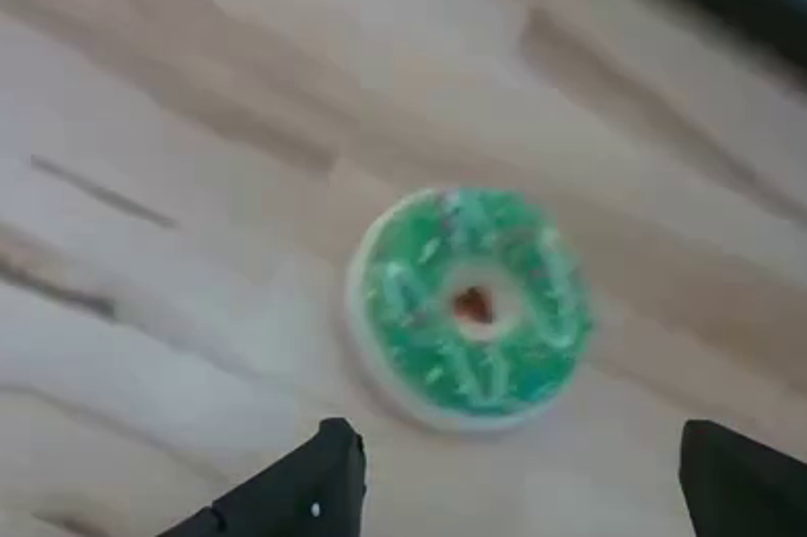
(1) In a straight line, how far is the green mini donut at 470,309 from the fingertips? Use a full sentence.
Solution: Distance from the claw tips to the green mini donut at 470,309 is estimated at 3.0 cm.
